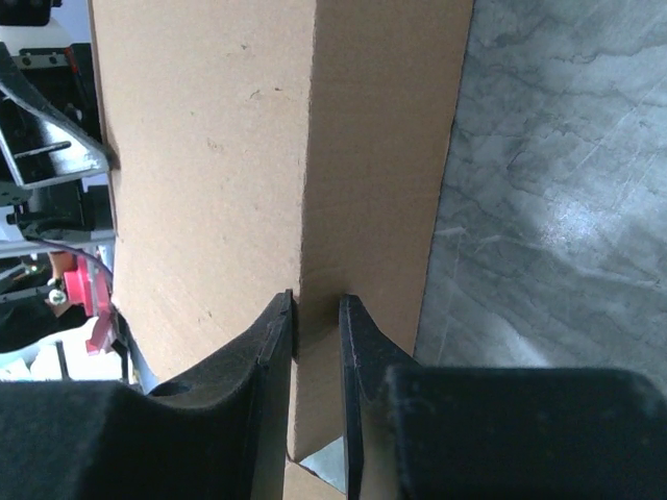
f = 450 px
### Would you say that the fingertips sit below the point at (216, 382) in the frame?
No.

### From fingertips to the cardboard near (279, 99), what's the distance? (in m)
0.066 m.

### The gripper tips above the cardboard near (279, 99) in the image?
No.

